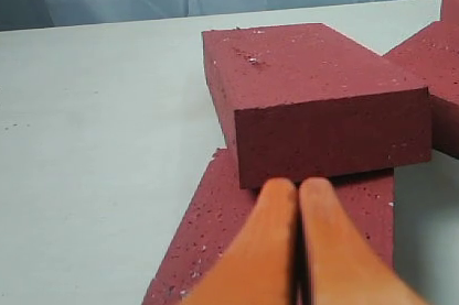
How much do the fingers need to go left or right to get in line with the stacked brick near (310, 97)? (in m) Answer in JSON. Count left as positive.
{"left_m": -0.008}
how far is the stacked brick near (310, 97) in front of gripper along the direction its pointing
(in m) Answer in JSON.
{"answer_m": 0.160}
